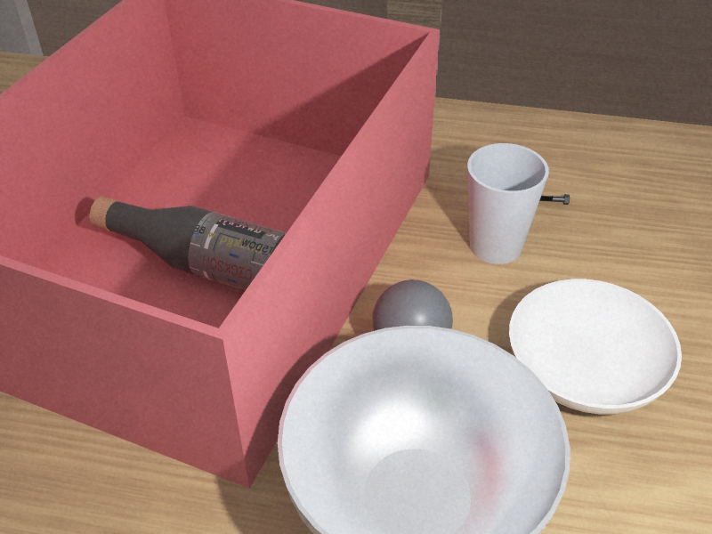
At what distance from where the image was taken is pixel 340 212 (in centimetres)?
63.8

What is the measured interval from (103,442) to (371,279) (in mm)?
275

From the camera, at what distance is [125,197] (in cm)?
85.3

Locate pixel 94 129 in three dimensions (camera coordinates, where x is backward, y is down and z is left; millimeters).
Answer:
(-806, -133, 253)

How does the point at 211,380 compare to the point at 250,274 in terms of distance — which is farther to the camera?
the point at 250,274

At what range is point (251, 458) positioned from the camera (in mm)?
604

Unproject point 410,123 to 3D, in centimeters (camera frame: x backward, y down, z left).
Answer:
(-75.5, -13.0, -5.0)

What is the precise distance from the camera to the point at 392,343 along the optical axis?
2.063ft

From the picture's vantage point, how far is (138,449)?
2.108ft

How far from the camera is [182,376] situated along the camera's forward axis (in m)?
0.55

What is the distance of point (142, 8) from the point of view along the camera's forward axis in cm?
82.5

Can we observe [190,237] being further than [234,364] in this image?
Yes

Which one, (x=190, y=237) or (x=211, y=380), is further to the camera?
(x=190, y=237)

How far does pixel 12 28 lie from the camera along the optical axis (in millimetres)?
2562

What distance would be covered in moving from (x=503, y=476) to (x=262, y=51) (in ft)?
1.60

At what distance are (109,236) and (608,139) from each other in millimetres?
544

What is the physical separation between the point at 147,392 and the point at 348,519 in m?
0.17
